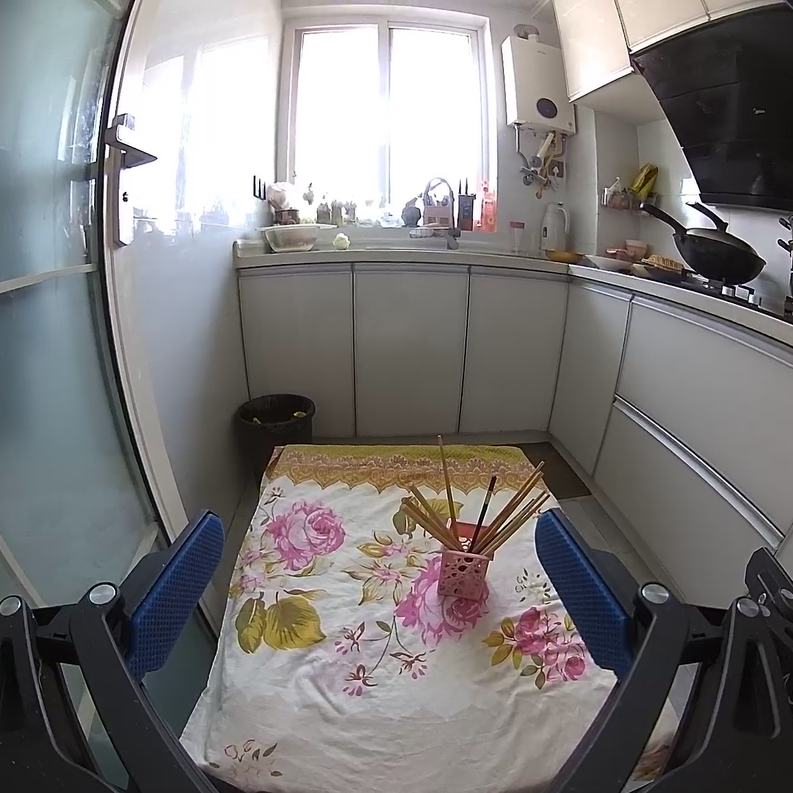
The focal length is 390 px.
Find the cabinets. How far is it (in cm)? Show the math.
Position in the image: (413, 348)
Edge pixels: (411, 266), (411, 433)
Apparent size = 433 - 266 = 167 px
True size: about 62.6 cm
Distance from the camera = focal length * true size / apparent size = 390 * 62.6 / 167 = 146.2 cm
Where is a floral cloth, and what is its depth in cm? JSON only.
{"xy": [356, 648], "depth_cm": 44.9}
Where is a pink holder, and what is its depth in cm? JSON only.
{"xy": [462, 572], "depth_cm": 51.5}
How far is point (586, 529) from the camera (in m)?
1.086
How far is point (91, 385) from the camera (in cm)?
35.2
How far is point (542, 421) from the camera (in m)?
1.522
